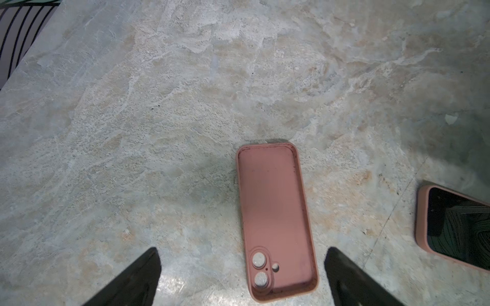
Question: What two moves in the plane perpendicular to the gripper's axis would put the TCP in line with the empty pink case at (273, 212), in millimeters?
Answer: Move 38 millimetres right and 51 millimetres down.

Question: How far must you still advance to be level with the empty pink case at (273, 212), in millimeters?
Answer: About 86 millimetres along the axis.

